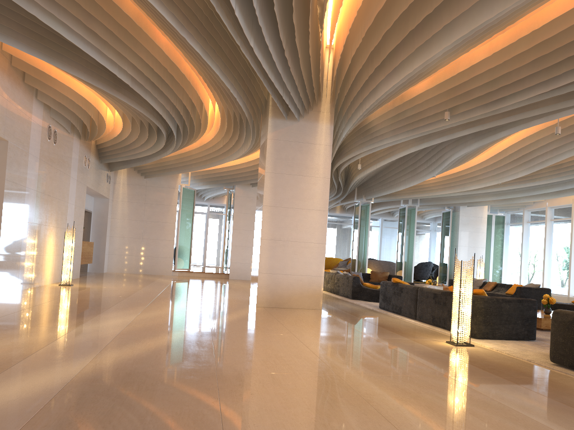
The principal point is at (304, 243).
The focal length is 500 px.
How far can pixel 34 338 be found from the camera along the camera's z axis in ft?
15.8

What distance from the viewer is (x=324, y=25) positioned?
28.1 ft

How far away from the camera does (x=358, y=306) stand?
10.6 m

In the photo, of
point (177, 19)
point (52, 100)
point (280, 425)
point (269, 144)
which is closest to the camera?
point (280, 425)

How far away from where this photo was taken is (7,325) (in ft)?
18.0

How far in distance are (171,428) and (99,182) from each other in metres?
14.5

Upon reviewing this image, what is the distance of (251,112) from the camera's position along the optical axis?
9.37 m

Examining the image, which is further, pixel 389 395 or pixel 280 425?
pixel 389 395

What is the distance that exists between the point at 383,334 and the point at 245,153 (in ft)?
25.3

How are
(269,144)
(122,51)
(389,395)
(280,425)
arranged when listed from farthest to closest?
(269,144) → (122,51) → (389,395) → (280,425)

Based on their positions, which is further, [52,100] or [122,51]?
[52,100]

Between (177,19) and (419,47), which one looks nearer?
(177,19)

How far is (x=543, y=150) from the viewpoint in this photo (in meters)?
11.2

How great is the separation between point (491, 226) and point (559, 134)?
1270 centimetres

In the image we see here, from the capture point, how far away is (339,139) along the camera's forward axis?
1088 cm

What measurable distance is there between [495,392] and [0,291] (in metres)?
8.14

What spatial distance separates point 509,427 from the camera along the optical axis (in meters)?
3.01

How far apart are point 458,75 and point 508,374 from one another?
16.6 ft

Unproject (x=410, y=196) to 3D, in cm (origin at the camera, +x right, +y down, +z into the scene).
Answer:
(398, -177, 1872)

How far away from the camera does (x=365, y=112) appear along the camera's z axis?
883 cm

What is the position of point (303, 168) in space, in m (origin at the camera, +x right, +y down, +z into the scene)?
(-0.01, -1.42, 9.36)

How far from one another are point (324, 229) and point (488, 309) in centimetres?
366

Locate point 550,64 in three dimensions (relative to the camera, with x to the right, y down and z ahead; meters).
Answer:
(3.22, -2.34, 6.48)
